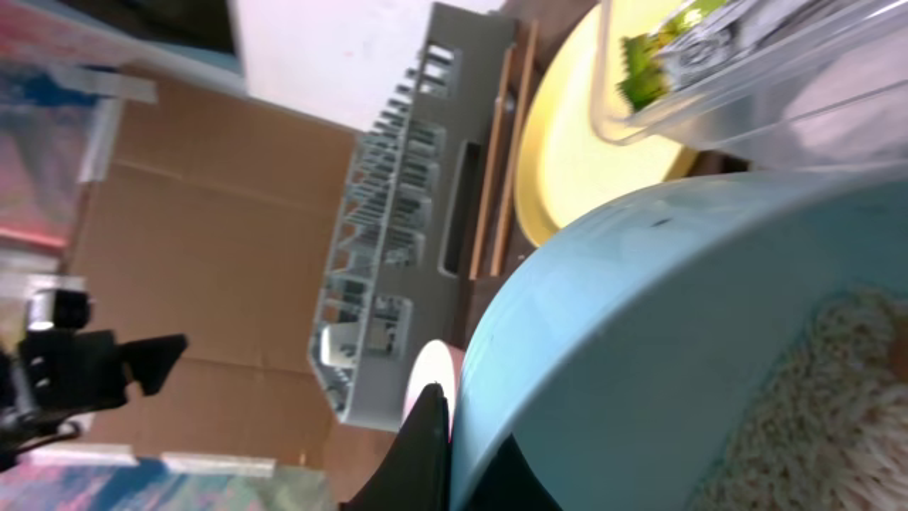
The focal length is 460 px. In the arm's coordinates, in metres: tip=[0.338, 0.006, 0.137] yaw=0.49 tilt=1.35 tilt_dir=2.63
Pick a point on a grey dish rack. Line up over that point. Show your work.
Grey dish rack: pixel (389, 290)
Where the gripper would land: (728, 446)
Offset right in the image: about -0.319 m
Offset up in the image: about 0.185 m
Image right, in the arm's axes = (cos(yaw), sin(yaw)) = (cos(0.49), sin(0.49)) = (0.882, 0.471)
Image up, in the arm's axes = (-sin(yaw), cos(yaw)) = (-0.471, 0.882)
Move = offset right * image right + offset up * image up = -0.319 * (0.882, 0.471) + 0.185 * (-0.471, 0.882) = (-0.368, 0.013) m
Goal = tip + move = (0.338, 0.006) + (-0.368, 0.013) = (-0.030, 0.019) m
Length of the move = sqrt((-0.368)^2 + 0.013^2) = 0.368 m
Lined up before moving (within 0.02 m)? 0.368 >= 0.02, so no
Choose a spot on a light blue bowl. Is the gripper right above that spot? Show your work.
Light blue bowl: pixel (660, 260)
Where the gripper would land: (728, 446)
Offset right in the image: about 0.054 m (as if seen from straight overhead; perspective puts the point's pixel left of the landing spot)
Offset up in the image: about 0.011 m
Image right, in the arm's axes = (cos(yaw), sin(yaw)) = (cos(0.49), sin(0.49)) = (0.882, 0.471)
Image up, in the arm's axes = (-sin(yaw), cos(yaw)) = (-0.471, 0.882)
Move = offset right * image right + offset up * image up = 0.054 * (0.882, 0.471) + 0.011 * (-0.471, 0.882) = (0.042, 0.035) m
Goal = tip + move = (0.338, 0.006) + (0.042, 0.035) = (0.380, 0.041) m
Length of the move = sqrt(0.042^2 + 0.035^2) = 0.055 m
Lined up (within 0.02 m)? 0.055 >= 0.02, so no
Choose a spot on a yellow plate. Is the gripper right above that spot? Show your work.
Yellow plate: pixel (578, 171)
Where the gripper would land: (728, 446)
Offset right in the image: about -0.110 m
Offset up in the image: about 0.204 m
Image right, in the arm's axes = (cos(yaw), sin(yaw)) = (cos(0.49), sin(0.49)) = (0.882, 0.471)
Image up, in the arm's axes = (-sin(yaw), cos(yaw)) = (-0.471, 0.882)
Move = offset right * image right + offset up * image up = -0.110 * (0.882, 0.471) + 0.204 * (-0.471, 0.882) = (-0.193, 0.128) m
Goal = tip + move = (0.338, 0.006) + (-0.193, 0.128) = (0.145, 0.134) m
Length of the move = sqrt((-0.193)^2 + 0.128^2) = 0.232 m
Lined up (within 0.02 m)? 0.232 >= 0.02, so no
